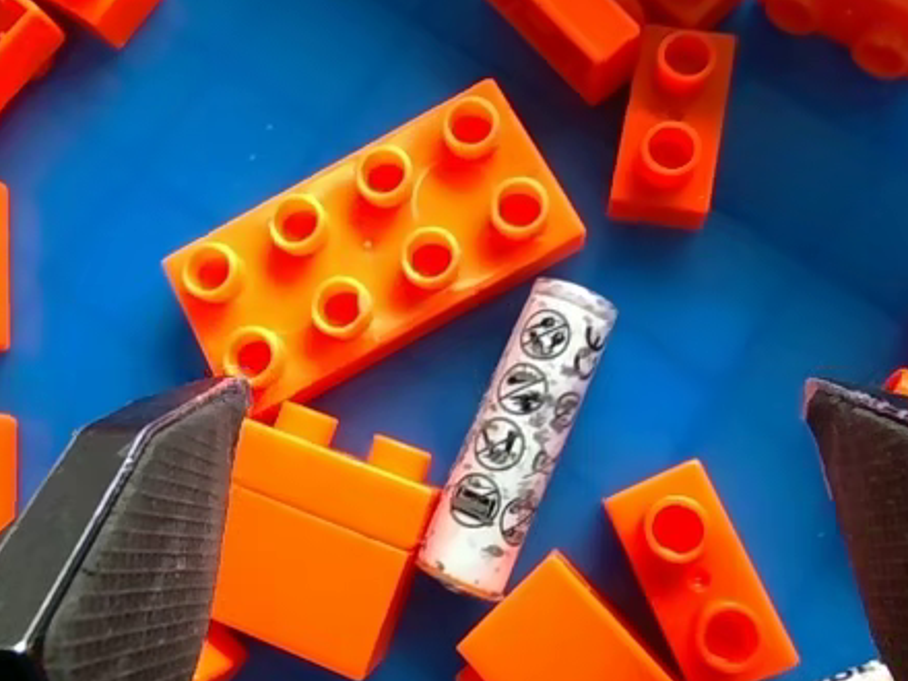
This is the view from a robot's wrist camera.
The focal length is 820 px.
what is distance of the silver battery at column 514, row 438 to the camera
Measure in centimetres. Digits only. 12.2
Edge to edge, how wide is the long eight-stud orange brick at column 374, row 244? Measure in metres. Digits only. 0.033
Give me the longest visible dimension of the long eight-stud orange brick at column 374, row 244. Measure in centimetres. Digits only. 6.4
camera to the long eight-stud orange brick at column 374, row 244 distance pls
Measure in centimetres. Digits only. 13.4
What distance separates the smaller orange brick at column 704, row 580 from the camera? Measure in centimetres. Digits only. 11.7
